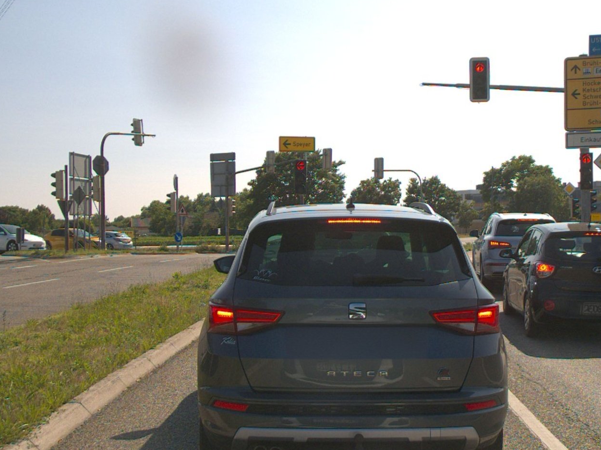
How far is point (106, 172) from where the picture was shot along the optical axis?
37318mm

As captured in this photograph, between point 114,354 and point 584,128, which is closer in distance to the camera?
point 114,354

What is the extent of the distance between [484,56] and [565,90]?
278 centimetres

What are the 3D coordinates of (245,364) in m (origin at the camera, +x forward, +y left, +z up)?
(4.00, 0.28, -0.69)

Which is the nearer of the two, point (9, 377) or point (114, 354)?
point (9, 377)

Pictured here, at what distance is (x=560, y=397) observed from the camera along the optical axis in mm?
6588

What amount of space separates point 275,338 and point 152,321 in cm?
655

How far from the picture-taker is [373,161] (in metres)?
51.3

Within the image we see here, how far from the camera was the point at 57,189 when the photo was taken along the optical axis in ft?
108

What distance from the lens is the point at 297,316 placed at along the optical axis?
396 centimetres

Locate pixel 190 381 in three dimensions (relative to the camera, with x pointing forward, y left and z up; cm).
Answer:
(741, 104, -142)

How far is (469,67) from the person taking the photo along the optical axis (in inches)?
970

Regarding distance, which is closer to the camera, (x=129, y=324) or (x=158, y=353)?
(x=158, y=353)

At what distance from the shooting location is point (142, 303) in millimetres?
12536

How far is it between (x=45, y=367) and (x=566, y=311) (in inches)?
250

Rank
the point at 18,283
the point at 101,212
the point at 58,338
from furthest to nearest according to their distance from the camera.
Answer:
the point at 101,212
the point at 18,283
the point at 58,338

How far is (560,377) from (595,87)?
1883cm

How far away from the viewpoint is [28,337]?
8.92 m

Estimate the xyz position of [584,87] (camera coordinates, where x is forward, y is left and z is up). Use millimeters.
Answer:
(24224, -9005, 4150)

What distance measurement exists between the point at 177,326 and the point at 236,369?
6.17 m

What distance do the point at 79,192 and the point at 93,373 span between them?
28119 mm

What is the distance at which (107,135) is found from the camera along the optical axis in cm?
3734

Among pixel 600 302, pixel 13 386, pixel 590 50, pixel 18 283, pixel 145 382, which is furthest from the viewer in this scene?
pixel 590 50
